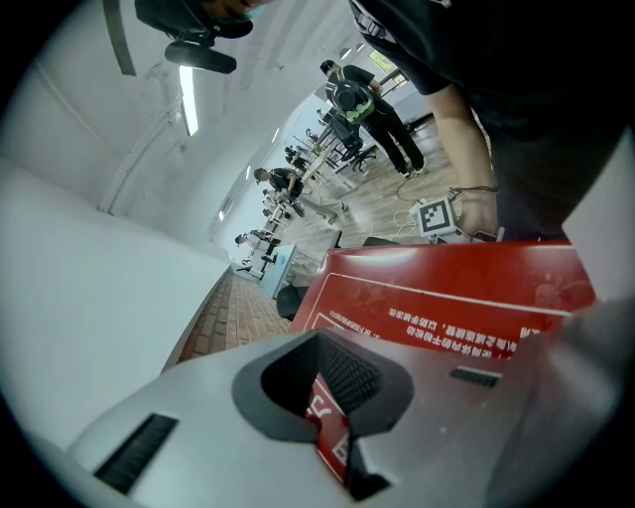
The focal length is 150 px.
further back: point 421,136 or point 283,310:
point 421,136
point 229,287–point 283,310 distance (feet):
3
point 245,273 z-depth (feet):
9
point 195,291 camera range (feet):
2
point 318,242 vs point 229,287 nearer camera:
point 229,287
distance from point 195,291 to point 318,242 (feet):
8
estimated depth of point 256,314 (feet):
4
